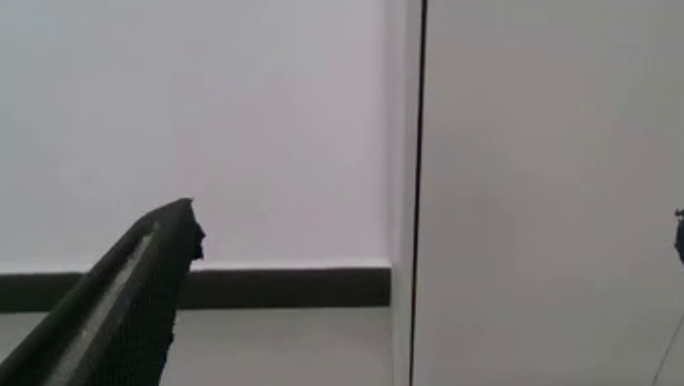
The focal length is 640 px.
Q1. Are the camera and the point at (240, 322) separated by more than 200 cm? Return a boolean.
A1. false

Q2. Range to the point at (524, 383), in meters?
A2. 0.51 m

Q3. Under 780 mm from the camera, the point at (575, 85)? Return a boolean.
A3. true

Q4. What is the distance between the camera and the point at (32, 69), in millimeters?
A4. 616 mm

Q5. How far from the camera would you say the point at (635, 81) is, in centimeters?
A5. 36 cm

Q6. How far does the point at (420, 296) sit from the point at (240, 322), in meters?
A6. 0.36 m

